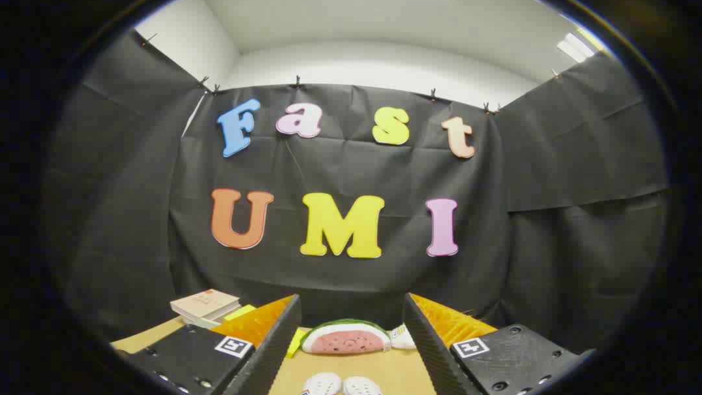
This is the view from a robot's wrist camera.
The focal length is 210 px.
State how much farther from the camera the spot at pixel <234, 190> is than the watermelon-slice cushion at <346, 337>.
Roughly 362 millimetres.
i need the depth for the spot at pixel <453, 194>
Roughly 906 millimetres.
The spot at pixel <437, 55> or the spot at pixel <470, 181>, which one's closer?
The spot at pixel <470, 181>.
Do you think the spot at pixel <227, 78> or the spot at pixel <517, 147> is closer to the camera?
The spot at pixel <517, 147>.
How distant is the spot at pixel <227, 78> from the watermelon-slice cushion at <346, 337>?
Roughly 1871 millimetres.
